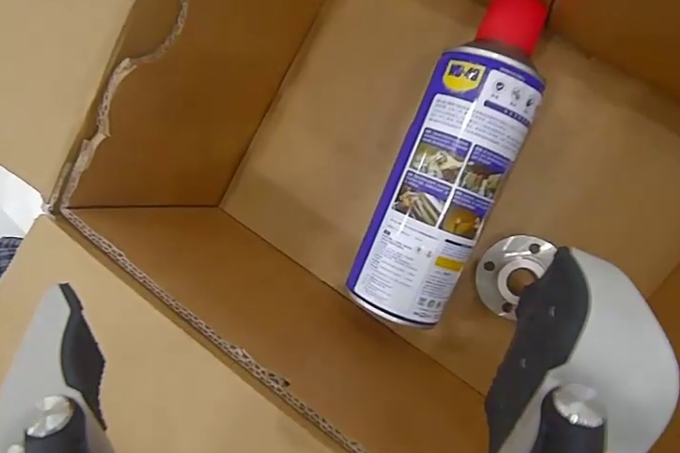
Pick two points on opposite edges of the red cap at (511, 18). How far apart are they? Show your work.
Real size ≈ 3.3 cm
Opposite edges: (486, 11), (542, 28)
Apparent size = √((542 - 486)² + (28 - 11)²) = 59 px
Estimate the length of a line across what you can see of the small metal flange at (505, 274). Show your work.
Real size ≈ 5.5 cm
Opposite edges: (484, 304), (534, 236)
Apparent size = √((534 - 484)² + (304 - 236)²) = 84 px
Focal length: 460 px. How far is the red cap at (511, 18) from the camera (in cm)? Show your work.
Distance = focal length × real size / apparent size = 460 × 3.3 / 59 = 25.7 cm
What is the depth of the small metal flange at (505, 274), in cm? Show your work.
Distance = focal length × real size / apparent size = 460 × 5.5 / 84 = 30.1 cm
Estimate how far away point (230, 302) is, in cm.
24.7
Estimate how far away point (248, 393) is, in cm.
20.5
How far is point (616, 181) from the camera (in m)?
0.275
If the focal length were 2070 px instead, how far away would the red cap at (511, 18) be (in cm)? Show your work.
Distance = focal length × real size / apparent size = 2070 × 3.3 / 59 = 115.8 cm
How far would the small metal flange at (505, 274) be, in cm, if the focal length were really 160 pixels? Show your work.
Distance = focal length × real size / apparent size = 160 × 5.5 / 84 = 10.5 cm
